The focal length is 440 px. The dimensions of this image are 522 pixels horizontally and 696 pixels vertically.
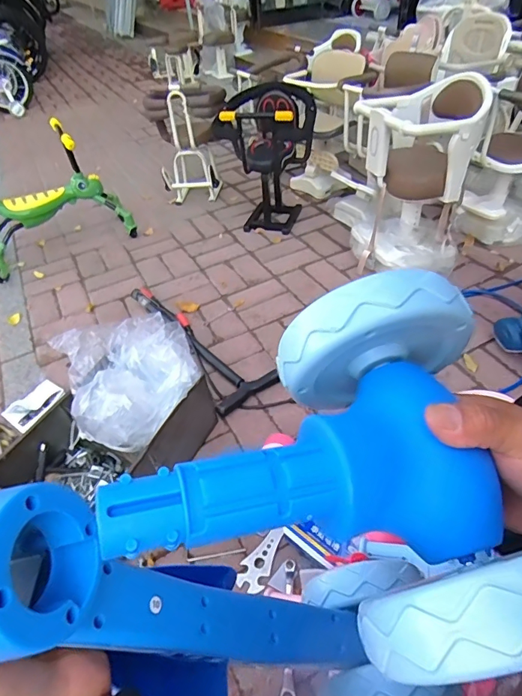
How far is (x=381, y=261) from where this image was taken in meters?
1.363

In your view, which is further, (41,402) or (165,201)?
(165,201)

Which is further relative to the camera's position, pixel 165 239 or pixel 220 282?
pixel 165 239

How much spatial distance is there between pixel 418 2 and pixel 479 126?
1.315 m

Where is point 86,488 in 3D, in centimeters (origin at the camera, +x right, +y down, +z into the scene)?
(-37.7, 30.3, 94.8)

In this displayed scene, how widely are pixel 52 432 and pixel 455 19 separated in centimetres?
216.4

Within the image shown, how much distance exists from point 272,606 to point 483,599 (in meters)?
0.251

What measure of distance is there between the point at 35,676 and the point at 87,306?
51.46 inches

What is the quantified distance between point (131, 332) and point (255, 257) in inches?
27.41

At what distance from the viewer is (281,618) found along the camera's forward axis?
15.64 inches

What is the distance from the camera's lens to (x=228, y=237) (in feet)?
5.532

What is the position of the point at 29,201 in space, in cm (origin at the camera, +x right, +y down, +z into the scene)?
(-81.4, -51.5, 154.0)

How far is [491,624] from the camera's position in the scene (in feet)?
0.629

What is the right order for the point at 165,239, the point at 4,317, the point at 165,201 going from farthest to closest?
1. the point at 165,201
2. the point at 165,239
3. the point at 4,317

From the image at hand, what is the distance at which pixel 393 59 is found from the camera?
152.6 centimetres

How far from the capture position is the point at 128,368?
3.086 ft

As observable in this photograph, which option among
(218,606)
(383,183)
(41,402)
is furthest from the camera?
(383,183)

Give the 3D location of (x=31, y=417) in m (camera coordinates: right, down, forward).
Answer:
(-0.587, 0.179, 1.123)

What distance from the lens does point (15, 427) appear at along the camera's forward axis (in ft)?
3.625

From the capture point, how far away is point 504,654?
0.186 metres

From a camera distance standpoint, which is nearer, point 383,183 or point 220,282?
point 383,183

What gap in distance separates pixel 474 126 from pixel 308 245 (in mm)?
648

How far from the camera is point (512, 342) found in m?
1.121
